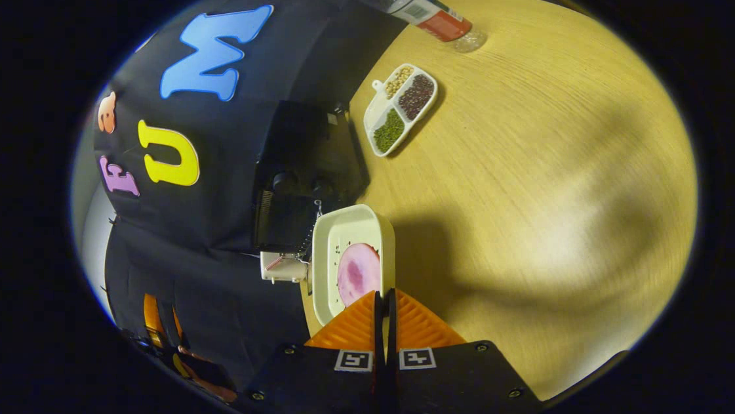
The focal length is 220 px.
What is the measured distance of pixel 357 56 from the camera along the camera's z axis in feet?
1.25

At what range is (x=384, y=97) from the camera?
1.034 feet

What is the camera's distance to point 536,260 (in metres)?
0.12

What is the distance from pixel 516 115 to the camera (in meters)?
0.14

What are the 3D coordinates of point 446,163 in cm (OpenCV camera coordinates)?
(8.6, -5.4, 21.5)

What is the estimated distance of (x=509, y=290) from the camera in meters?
0.13

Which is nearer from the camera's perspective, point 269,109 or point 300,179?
point 300,179

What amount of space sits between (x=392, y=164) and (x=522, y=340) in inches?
11.82

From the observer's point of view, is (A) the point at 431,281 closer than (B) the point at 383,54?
Yes

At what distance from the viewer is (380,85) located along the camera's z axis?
331 millimetres

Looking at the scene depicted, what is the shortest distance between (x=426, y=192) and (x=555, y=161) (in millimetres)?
151

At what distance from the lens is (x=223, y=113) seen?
422 millimetres

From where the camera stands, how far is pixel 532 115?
4.82 inches

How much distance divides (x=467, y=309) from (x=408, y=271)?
0.10 m

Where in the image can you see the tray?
(328, 243)

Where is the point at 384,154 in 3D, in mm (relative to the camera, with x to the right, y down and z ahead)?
(25, -88, 299)

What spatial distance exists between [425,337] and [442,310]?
136 millimetres

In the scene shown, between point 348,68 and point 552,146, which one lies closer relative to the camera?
point 552,146
